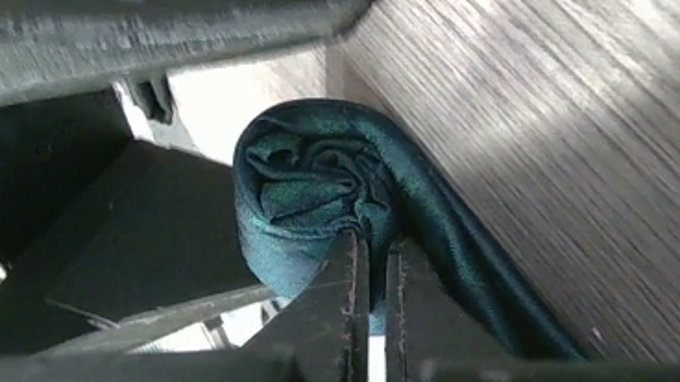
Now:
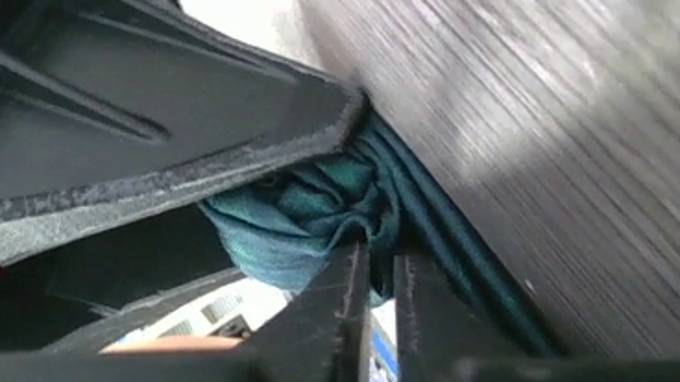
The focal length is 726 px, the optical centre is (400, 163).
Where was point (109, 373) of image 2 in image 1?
on the gripper
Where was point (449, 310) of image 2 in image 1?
on the gripper
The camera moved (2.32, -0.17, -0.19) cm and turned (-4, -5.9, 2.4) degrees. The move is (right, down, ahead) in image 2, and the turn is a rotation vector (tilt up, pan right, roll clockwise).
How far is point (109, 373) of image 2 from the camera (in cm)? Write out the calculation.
Same point in image 1: it moves with the camera, so can't triangulate
Estimated depth ~ 3.4 cm
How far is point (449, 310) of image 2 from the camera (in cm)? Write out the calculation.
Same point in image 1: it moves with the camera, so can't triangulate
Estimated depth ~ 9.9 cm
